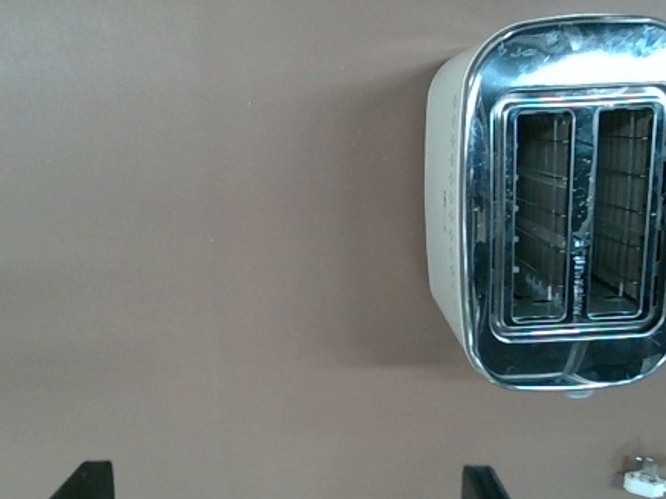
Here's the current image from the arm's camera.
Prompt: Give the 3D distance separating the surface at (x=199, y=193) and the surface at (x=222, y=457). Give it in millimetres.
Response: Estimated: 280 millimetres.

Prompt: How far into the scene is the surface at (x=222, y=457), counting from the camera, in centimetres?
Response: It's roughly 62 centimetres from the lens.

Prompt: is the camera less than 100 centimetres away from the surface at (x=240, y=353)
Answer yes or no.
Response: Yes

